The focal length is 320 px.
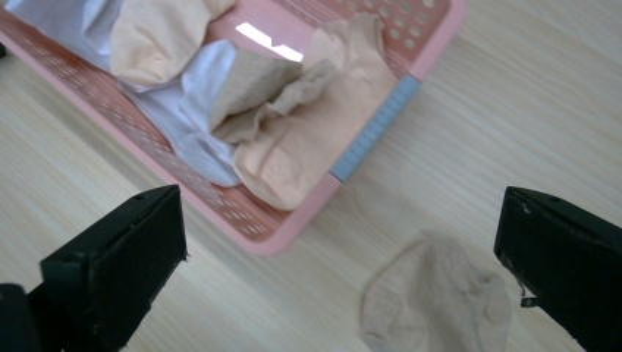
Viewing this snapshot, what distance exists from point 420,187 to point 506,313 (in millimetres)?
117

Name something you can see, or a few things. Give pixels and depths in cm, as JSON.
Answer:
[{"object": "peach sock", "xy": [294, 156], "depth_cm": 27.2}, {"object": "loose beige sock", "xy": [436, 301], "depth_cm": 25.2}]

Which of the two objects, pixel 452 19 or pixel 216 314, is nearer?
pixel 452 19

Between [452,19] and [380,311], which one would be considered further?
[380,311]

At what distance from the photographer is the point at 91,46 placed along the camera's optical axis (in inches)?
11.38

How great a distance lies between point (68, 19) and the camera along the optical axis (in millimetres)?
271

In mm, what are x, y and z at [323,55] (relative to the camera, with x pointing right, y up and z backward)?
(12, 109, -287)

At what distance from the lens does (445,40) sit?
0.20 meters

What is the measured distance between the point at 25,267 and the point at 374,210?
30.8cm

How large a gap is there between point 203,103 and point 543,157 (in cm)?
28.5

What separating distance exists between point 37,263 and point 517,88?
17.62 inches

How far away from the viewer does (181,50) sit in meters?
0.26

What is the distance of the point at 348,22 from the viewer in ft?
0.94

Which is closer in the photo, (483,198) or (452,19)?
(452,19)

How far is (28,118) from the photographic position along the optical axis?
30.1 cm

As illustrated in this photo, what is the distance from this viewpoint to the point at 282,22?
299 millimetres

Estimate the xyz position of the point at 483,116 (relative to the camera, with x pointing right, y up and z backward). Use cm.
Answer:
(15.0, 5.1, -27.5)

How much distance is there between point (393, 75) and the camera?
10.79 inches
